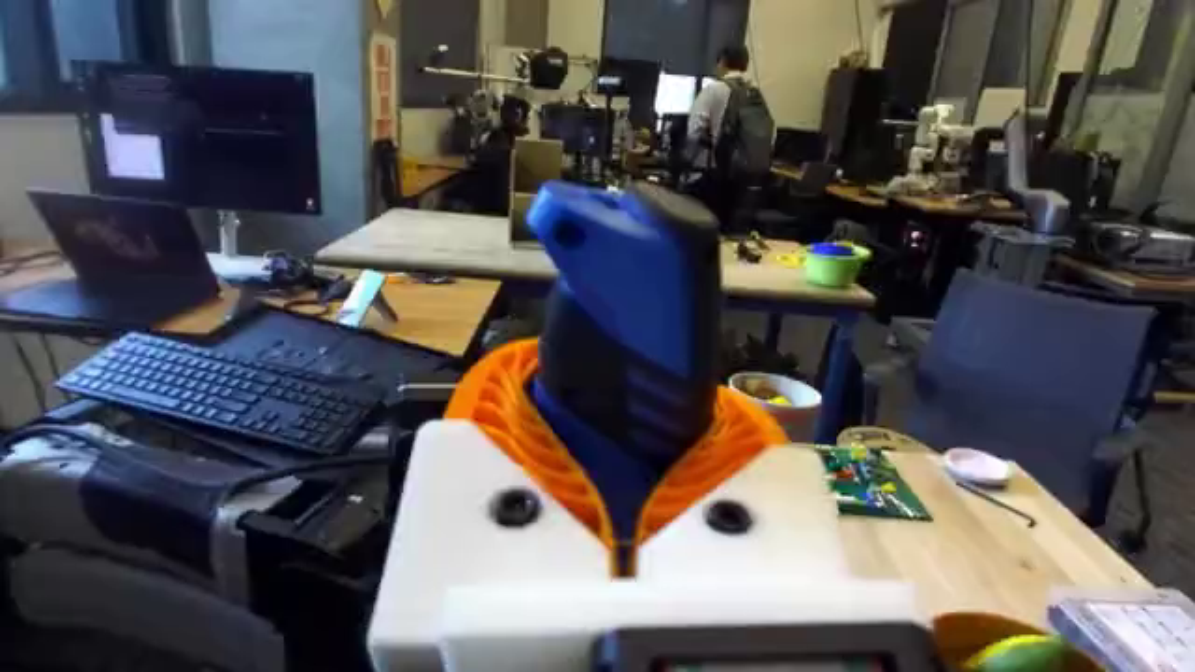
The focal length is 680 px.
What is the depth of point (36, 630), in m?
0.466
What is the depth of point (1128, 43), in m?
4.381
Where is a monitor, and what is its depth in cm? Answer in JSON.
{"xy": [200, 137], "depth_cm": 149.9}
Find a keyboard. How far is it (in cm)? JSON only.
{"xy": [275, 404], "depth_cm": 86.2}
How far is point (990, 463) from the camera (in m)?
0.873
